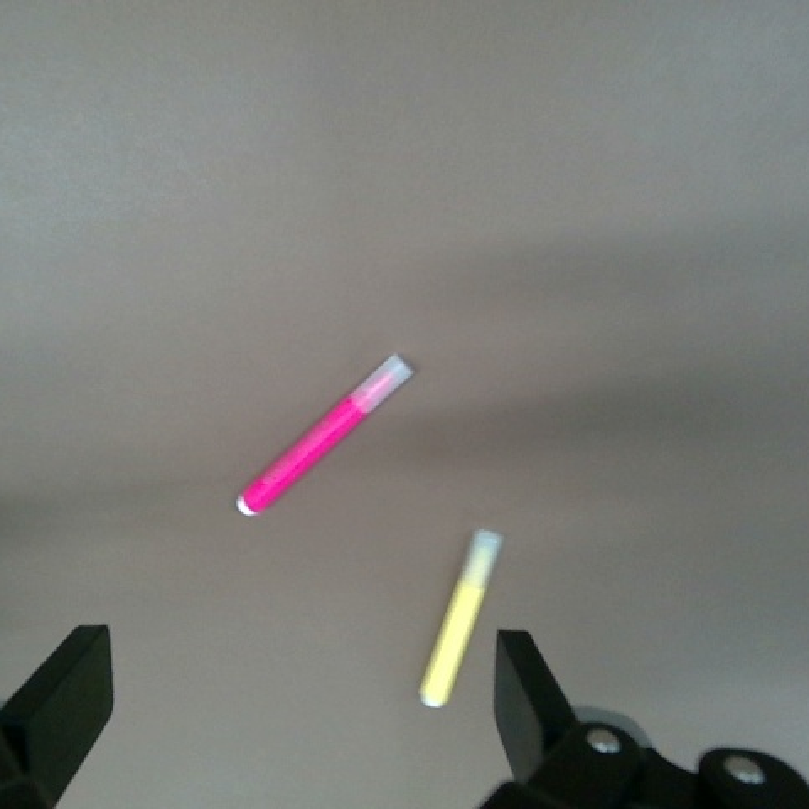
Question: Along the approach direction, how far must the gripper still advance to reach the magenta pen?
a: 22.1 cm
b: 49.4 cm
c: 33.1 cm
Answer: a: 22.1 cm

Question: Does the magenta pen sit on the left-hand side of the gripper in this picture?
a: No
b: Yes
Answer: a: No

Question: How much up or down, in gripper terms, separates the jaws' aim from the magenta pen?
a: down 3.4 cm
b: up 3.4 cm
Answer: b: up 3.4 cm

